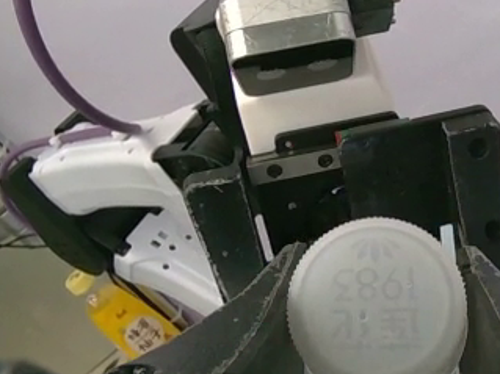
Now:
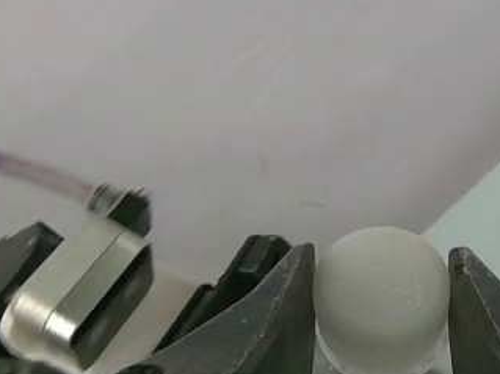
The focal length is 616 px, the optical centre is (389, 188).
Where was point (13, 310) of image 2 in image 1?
moved
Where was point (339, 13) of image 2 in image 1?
out of view
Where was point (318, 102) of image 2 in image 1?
[427, 30]
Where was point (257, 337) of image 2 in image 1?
on the gripper
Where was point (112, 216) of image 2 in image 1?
moved
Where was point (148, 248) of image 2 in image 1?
moved
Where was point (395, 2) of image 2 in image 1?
out of view
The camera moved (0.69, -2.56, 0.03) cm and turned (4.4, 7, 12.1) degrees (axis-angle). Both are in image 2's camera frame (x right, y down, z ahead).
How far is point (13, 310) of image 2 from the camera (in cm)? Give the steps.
Match in image 1: it moved, so can't triangulate
Depth by eye ≈ 19.3 cm
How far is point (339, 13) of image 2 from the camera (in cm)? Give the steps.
Match in image 1: out of view, so can't triangulate
Depth by eye ≈ 74.2 cm
